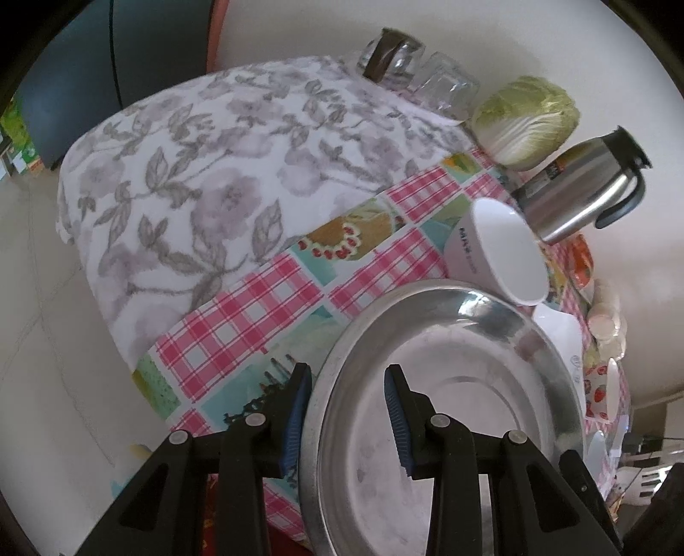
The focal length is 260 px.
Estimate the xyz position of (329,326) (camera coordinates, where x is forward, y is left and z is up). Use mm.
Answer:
(191, 12, -19)

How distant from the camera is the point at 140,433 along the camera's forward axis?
0.125 meters

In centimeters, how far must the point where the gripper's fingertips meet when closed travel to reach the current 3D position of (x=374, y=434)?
4.6

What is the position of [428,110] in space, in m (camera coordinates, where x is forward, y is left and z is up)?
(0.359, -0.147, 0.338)

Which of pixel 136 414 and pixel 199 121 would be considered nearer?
pixel 136 414

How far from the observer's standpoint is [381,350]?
151 millimetres

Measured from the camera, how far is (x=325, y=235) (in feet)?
0.702

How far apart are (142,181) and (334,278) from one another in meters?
0.209

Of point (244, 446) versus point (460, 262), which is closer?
point (244, 446)

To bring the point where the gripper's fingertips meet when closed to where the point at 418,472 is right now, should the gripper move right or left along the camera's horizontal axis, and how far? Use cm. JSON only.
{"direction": "right", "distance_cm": 2.1}

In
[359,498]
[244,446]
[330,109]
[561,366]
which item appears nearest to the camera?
[244,446]

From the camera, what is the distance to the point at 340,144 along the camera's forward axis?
0.258 m

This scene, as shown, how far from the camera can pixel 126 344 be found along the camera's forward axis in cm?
13.7

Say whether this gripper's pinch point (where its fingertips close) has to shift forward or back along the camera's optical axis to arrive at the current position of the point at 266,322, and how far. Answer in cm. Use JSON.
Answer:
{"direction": "forward", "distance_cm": 4.6}

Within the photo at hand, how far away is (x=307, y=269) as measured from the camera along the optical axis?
199 mm

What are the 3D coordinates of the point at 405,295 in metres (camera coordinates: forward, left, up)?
(0.145, -0.034, 0.003)

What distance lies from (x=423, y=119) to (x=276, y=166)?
293 mm

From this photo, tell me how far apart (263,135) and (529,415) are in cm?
37.1

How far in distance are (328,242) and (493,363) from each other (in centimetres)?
16.5

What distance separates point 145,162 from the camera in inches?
7.01

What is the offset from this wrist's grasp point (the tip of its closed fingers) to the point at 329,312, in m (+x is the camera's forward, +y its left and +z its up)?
(0.064, 0.012, 0.027)

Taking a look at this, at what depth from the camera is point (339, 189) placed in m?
0.236

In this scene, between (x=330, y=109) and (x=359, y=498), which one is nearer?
(x=359, y=498)

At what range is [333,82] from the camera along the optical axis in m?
0.311

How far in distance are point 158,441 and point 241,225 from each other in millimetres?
177

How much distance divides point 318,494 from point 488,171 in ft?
1.579

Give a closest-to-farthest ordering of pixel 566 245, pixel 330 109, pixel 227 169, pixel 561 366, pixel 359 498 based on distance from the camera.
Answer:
pixel 359 498 < pixel 561 366 < pixel 227 169 < pixel 330 109 < pixel 566 245
